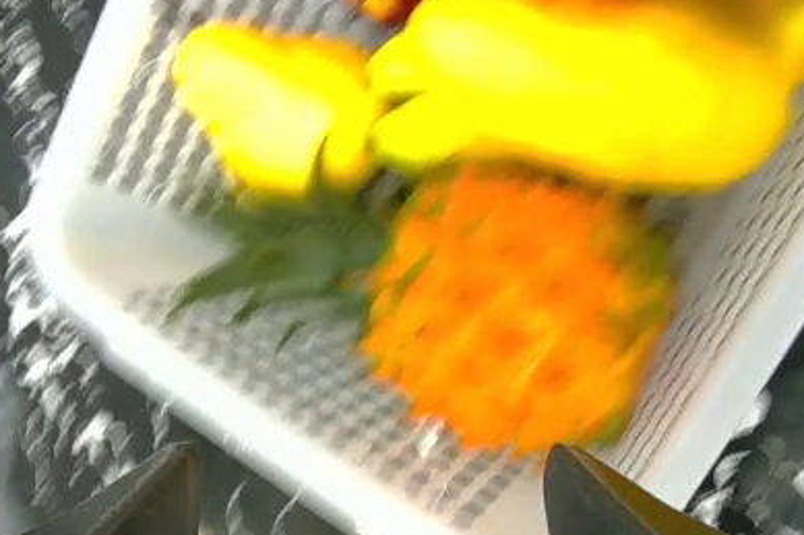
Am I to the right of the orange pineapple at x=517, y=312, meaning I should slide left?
no
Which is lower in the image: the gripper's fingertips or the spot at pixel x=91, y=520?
the spot at pixel x=91, y=520
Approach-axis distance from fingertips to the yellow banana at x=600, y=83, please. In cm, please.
13.0 centimetres
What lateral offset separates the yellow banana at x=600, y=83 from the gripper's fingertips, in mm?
66 millimetres to the right
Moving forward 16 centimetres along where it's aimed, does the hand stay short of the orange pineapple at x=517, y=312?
no
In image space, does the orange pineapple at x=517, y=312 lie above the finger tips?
yes
